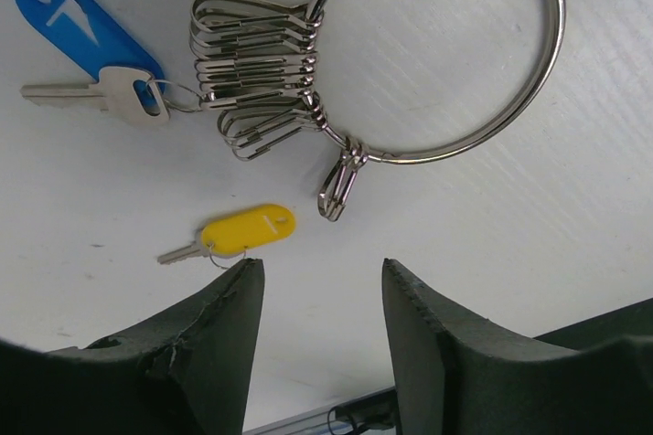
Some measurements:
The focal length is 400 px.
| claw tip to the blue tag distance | 4.5 in |
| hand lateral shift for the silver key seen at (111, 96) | Left by 2.9 in |
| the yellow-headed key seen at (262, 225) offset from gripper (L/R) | Left by 1.1 in |
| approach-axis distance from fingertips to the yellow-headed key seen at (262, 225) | 1.5 in |
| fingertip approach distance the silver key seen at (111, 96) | 1.6 in |
